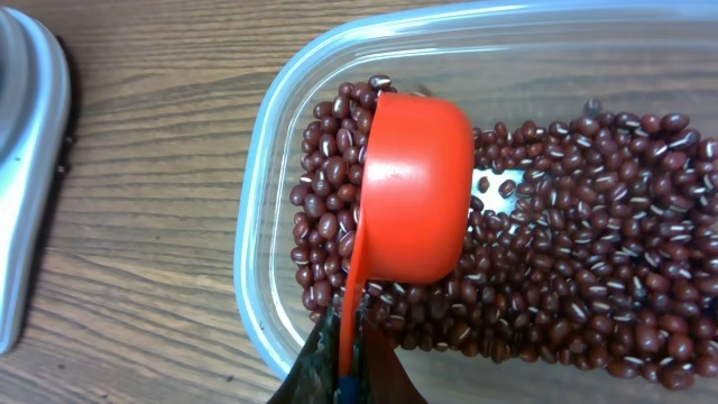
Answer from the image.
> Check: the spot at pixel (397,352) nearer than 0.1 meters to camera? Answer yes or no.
No
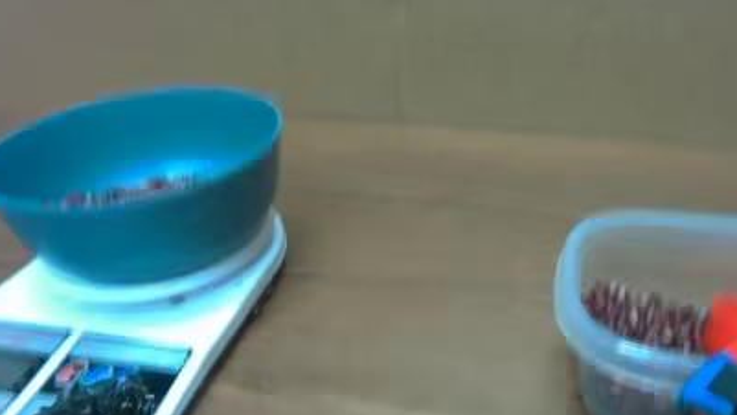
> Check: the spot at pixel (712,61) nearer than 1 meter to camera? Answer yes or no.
Yes
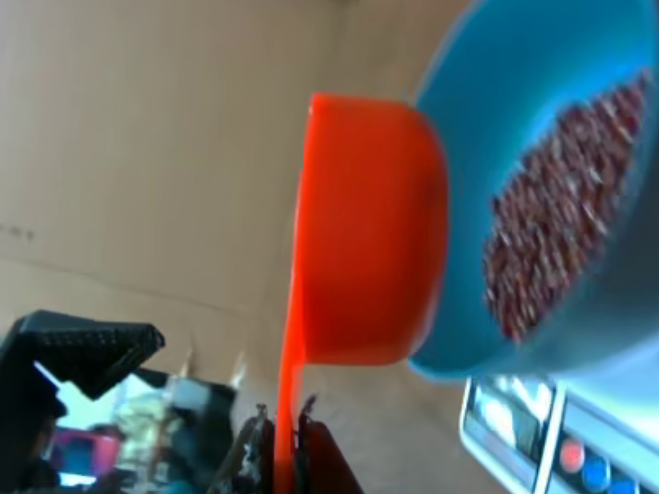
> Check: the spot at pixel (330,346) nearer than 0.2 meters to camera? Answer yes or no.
Yes
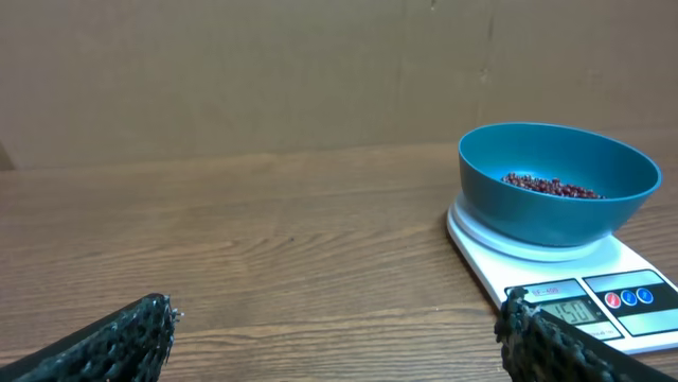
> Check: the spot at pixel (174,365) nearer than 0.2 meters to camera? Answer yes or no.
No
